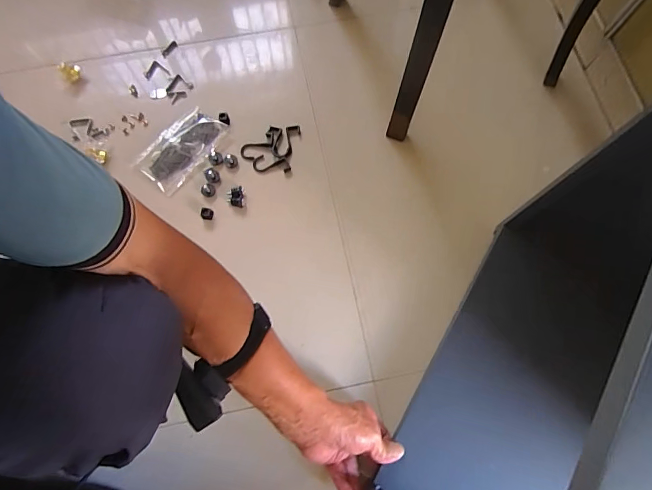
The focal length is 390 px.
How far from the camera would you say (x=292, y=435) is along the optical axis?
0.402 m

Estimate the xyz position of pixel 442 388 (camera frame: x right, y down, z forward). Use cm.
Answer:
(15.6, 19.1, 51.8)

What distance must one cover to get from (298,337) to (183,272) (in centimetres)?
22.8

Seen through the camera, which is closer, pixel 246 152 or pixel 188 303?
pixel 188 303

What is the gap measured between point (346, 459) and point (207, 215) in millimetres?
374

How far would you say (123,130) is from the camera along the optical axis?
62.1cm

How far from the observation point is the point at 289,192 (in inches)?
23.50

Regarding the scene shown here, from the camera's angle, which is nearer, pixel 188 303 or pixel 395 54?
pixel 188 303

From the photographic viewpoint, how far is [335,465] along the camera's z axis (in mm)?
455

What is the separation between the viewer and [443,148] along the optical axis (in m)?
0.726

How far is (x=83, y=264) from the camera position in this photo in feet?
0.898

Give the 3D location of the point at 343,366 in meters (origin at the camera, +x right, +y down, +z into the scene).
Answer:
(0.023, 0.160, 0.514)

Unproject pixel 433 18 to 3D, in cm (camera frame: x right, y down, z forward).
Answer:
(18.9, -39.9, 68.3)

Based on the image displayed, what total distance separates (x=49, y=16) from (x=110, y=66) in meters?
0.242

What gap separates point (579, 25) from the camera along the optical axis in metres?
0.552

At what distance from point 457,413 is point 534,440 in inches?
3.45

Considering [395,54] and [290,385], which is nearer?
[290,385]

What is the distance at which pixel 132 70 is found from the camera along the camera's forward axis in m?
0.648

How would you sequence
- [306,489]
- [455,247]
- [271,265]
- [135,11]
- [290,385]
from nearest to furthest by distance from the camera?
[290,385] → [306,489] → [271,265] → [455,247] → [135,11]

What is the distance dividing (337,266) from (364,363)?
5.52 inches

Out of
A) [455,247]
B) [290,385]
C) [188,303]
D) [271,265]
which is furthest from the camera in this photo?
[455,247]

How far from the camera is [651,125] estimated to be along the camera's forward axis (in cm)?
31.0

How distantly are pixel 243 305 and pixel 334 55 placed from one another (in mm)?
548
